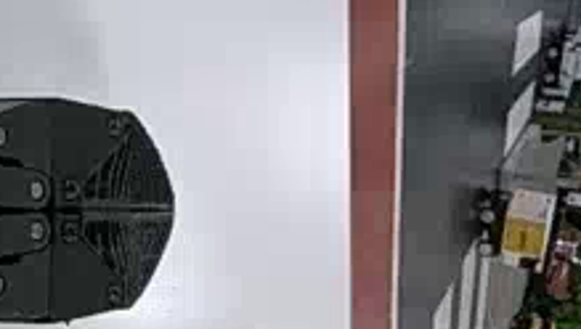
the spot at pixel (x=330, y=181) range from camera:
0.45 m
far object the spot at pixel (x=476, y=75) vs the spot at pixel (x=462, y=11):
the spot at pixel (x=476, y=75)
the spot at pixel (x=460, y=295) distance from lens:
5.24 m
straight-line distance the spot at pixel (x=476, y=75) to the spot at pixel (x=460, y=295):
2.07 m
